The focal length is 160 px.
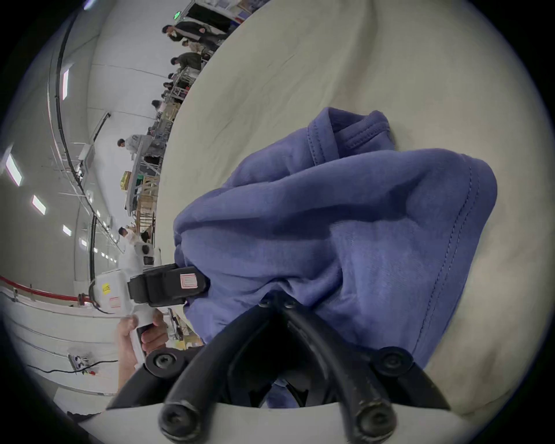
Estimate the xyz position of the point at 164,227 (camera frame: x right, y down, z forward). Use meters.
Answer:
(-0.473, 0.022, 0.582)

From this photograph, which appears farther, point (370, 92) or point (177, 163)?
point (177, 163)

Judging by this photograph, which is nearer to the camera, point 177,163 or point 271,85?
point 271,85

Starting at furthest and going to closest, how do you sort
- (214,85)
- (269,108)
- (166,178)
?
(166,178), (214,85), (269,108)

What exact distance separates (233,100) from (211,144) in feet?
0.29

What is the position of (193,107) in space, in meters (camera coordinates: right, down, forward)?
(-0.346, -0.473, 0.511)

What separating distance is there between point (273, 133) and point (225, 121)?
14.6 centimetres

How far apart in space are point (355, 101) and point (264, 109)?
4.20 inches

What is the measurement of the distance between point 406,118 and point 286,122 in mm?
103

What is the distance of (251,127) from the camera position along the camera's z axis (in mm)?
175

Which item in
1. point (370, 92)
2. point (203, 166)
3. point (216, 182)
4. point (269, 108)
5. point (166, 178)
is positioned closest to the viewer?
point (370, 92)

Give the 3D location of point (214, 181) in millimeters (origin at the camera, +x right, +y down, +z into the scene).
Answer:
(-93, -61, 229)

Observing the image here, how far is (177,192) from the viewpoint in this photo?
42.3 centimetres

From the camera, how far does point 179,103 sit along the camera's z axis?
364.1 centimetres

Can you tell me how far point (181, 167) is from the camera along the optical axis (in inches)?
16.73

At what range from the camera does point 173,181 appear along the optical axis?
1.643 ft

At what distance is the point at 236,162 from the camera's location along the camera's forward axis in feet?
0.62

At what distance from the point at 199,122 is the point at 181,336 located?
156.2 centimetres

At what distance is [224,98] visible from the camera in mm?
260

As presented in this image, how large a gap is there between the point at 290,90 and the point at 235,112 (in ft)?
0.37

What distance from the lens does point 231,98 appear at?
0.773ft

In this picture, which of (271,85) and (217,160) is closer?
(271,85)

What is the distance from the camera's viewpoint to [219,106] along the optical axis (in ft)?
0.88
